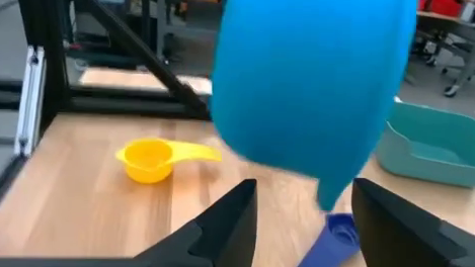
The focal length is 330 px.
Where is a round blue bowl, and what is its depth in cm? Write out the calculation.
Location: (316, 63)
Edges: (218, 43), (398, 87)
Size in the image = sqrt((398 - 218)^2 + (87 - 43)^2) = 185 px
Actual size ≈ 5.1 cm
Depth = focal length * actual size / size in the image = 330 * 5.1 / 185 = 9.1 cm
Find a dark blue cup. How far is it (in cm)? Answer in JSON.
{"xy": [324, 253], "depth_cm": 35.3}
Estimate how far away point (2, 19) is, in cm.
286.6
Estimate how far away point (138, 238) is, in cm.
34.9
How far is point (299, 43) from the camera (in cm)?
8.6
